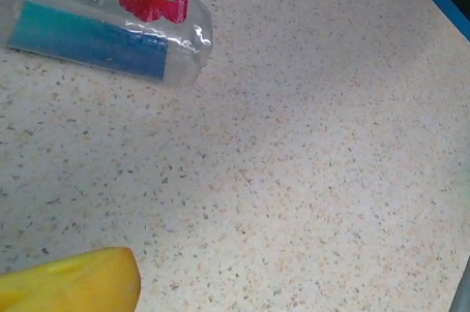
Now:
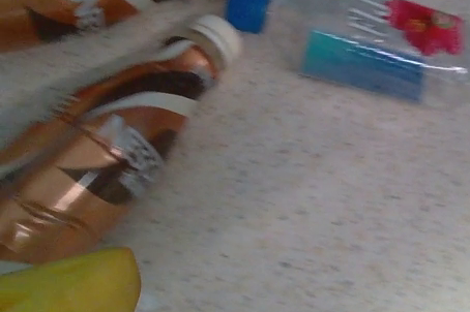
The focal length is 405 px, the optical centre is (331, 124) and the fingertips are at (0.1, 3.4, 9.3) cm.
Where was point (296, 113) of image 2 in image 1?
[1, 88]
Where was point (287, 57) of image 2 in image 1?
out of view
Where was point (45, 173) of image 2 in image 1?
out of view
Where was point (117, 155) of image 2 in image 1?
out of view
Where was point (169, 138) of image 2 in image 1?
out of view
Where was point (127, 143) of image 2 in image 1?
out of view
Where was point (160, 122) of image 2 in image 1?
out of view
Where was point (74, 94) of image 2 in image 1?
out of view
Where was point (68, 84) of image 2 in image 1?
out of view
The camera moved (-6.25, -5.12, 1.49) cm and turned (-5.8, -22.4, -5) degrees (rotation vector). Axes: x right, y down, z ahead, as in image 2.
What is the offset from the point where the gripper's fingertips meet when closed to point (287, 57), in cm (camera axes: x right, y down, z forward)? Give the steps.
Match in image 1: out of view, so can't triangulate
Depth by eye ≈ 26.4 cm
Right of the camera = (x - centre x) * depth / focal length = (287 - 331) * 26.4 / 405 = -2.9 cm
Down from the camera = (y - centre y) * depth / focal length = (57 - 124) * 26.4 / 405 = -4.4 cm
From the fingertips = (right, down, depth) - fingertips = (-2.9, -4.4, 26.4) - (0.1, 3.4, 9.3) = (-3.0, -7.8, 17.1) cm
Between the fingers? no
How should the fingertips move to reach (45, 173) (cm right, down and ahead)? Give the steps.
Match in image 1: out of view, so can't triangulate
Depth by eye ≈ 16.0 cm
Right of the camera ≈ -11.5 cm
Down from the camera ≈ 2.0 cm
From the fingertips = (right, down, depth) - fingertips = (-11.5, 2.0, 16.0) - (0.1, 3.4, 9.3) = (-11.6, -1.4, 6.7) cm
Between the fingers? no
